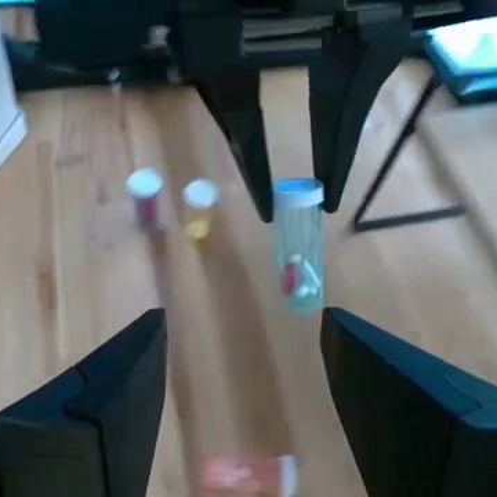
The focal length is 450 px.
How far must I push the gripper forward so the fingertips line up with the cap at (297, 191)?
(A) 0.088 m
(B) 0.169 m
A
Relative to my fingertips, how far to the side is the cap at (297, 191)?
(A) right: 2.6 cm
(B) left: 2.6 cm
A
